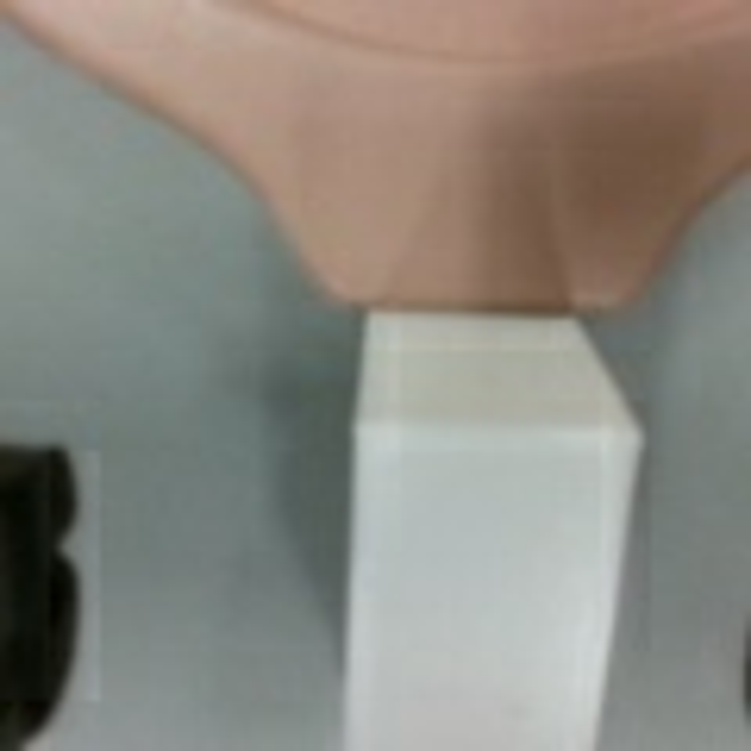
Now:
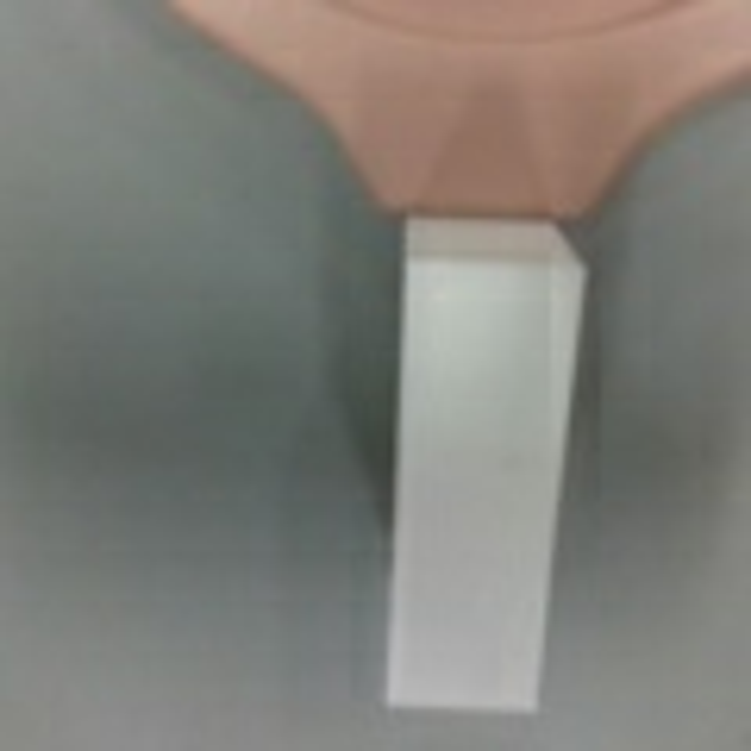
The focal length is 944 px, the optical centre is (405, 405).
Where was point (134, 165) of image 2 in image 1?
out of view
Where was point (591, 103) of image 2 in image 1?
[630, 155]
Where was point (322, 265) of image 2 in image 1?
[261, 363]
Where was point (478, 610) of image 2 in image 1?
out of view
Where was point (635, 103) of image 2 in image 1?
[695, 153]
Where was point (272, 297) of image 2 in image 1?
[196, 405]
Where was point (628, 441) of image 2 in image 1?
[676, 579]
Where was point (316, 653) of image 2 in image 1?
out of view
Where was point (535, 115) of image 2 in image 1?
[548, 174]
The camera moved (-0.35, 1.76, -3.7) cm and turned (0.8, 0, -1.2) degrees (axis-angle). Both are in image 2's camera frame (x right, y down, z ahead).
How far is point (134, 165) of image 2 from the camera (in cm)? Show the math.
Match in image 1: out of view, so can't triangulate
Depth by eye ≈ 14.0 cm
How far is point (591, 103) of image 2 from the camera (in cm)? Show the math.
Match in image 1: (630, 155)
Lens distortion: small
Without the rotation = (630, 155) rotated by (-0.8, 0, 1.2) degrees = (634, 174)
Parallax in y = 174 − 103 = 71 px
Pixels from centre = 174 − 405 = -231 px
Depth = (focal length × move down − pixels from centre × move ahead) ÷ parallax = (944 × 1.76 − (-231) × (-3.7)) ÷ 71 = (1661.44 − 854.7) ÷ 71 = 806.74 ÷ 71 = 11.4 cm
